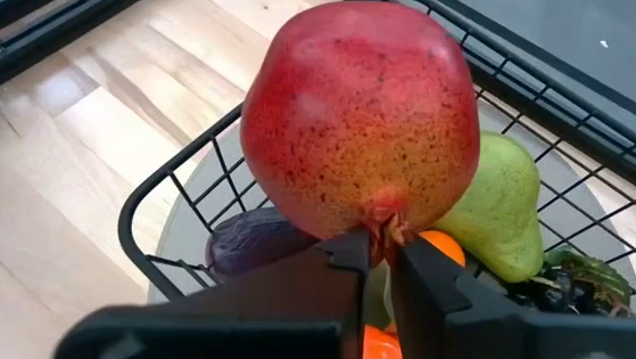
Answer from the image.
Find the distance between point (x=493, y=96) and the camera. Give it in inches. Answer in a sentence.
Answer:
The camera is separated from point (x=493, y=96) by 14.4 inches.
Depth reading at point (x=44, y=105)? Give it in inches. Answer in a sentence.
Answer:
Point (x=44, y=105) lies at roughly 12.8 inches from the camera.
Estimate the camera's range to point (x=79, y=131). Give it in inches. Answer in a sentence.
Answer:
Point (x=79, y=131) is at a depth of 12.5 inches.
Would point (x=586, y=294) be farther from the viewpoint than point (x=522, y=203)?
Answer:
Yes
